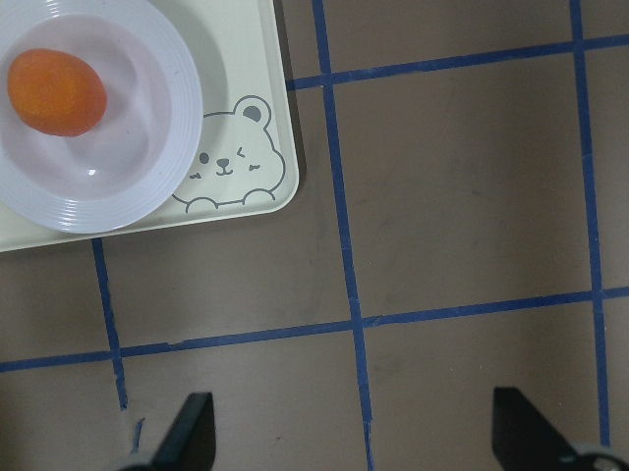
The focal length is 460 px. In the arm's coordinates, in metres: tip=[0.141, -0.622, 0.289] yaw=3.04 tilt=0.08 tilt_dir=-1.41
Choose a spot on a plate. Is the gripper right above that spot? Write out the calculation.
Plate: pixel (94, 182)
Spot straight below the gripper: (336, 283)
Error right in the image ≈ -0.231 m
Error up in the image ≈ 0.105 m
Image right, in the arm's axes = (cos(yaw), sin(yaw)) = (cos(3.04), sin(3.04)) = (-0.995, 0.101)
Image up, in the arm's axes = (-sin(yaw), cos(yaw)) = (-0.101, -0.995)
Move = error right · image right + error up · image up = -0.231 · (-0.995, 0.101) + 0.105 · (-0.101, -0.995) = (0.219, -0.128) m
New position = tip + move = (0.141, -0.622) + (0.219, -0.128) = (0.360, -0.750) m
Length of the move = √(0.219² + (-0.128)²) = 0.254 m
Lined up (within 0.02 m)? 0.254 ≥ 0.02, so no
